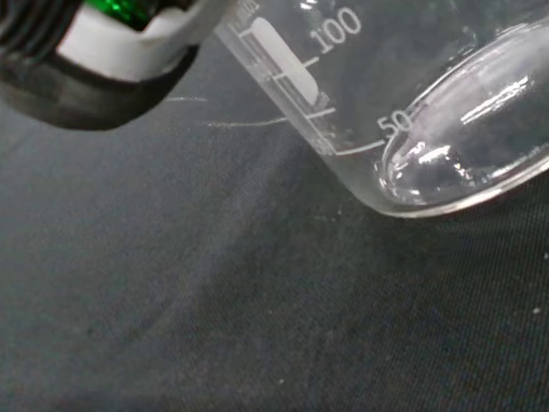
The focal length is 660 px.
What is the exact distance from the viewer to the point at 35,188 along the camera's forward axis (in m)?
0.312

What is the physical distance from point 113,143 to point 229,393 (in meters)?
0.186

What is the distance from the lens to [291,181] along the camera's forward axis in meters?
0.168

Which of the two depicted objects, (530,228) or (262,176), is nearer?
(530,228)

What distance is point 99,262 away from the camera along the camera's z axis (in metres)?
0.205

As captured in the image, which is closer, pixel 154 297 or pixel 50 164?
pixel 154 297

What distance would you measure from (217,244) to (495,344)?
87 mm

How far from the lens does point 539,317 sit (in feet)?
0.311

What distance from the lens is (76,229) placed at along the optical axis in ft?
0.786

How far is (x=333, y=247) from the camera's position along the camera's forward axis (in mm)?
137

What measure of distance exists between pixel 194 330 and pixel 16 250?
0.141 metres

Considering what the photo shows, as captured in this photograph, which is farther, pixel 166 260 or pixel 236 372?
pixel 166 260

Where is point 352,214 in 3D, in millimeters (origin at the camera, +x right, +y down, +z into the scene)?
(17, 2, 142)

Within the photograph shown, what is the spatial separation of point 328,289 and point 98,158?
0.185 m

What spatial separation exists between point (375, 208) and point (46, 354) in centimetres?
10.1

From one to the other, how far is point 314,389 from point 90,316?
9.0cm

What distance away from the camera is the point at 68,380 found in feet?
0.540

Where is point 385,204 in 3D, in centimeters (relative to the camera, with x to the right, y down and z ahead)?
(2.3, 0.0, 13.5)

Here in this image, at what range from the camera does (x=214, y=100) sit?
0.252m

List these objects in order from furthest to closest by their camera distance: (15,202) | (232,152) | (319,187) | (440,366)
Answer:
(15,202)
(232,152)
(319,187)
(440,366)

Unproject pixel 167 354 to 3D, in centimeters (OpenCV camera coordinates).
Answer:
(-2.3, 3.2, 14.6)

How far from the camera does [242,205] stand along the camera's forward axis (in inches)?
6.92

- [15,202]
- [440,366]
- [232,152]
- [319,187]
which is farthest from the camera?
[15,202]
